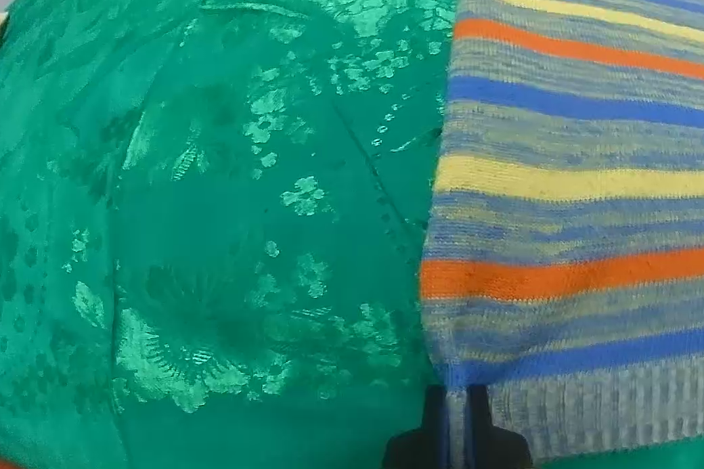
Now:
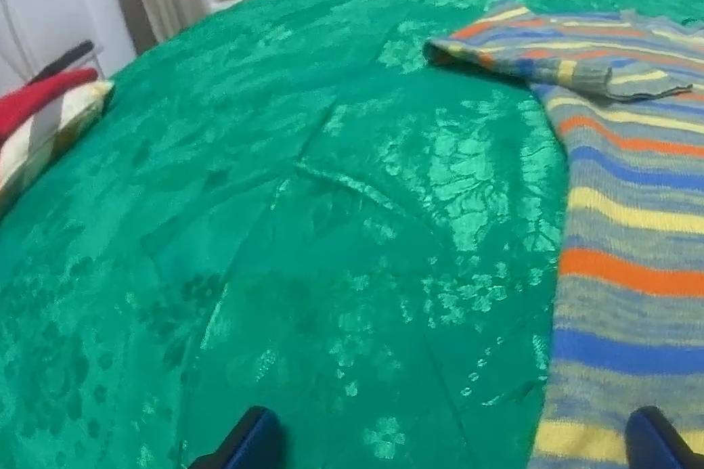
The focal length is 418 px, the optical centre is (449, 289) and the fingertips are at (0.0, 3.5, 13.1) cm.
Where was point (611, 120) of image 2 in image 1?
out of view
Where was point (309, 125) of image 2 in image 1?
out of view
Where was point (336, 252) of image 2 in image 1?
[246, 57]
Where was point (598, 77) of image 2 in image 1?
out of view
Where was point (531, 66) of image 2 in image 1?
out of view
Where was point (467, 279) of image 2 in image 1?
[370, 56]
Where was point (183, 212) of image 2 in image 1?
[93, 77]
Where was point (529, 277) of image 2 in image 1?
[429, 48]
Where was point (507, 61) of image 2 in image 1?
out of view
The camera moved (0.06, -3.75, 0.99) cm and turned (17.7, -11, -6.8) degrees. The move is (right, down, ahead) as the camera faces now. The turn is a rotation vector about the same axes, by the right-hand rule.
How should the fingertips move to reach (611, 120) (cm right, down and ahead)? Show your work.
Match in image 1: out of view, so can't triangulate
Estimated depth ~ 20.3 cm
Right of the camera ~ 8.8 cm
Down from the camera ~ -9.2 cm
Offset = (right, down, depth) - fingertips = (8.8, -9.2, 20.3) - (0.0, 3.5, 13.1) = (8.8, -12.7, 7.2) cm
Between the fingers? no
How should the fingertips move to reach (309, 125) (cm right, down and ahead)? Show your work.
Match in image 1: out of view, so can't triangulate
Estimated depth ~ 21.4 cm
Right of the camera ~ -8.0 cm
Down from the camera ~ -9.3 cm
Offset = (right, down, depth) - fingertips = (-8.0, -9.3, 21.4) - (0.0, 3.5, 13.1) = (-8.0, -12.8, 8.3) cm
Between the fingers? no
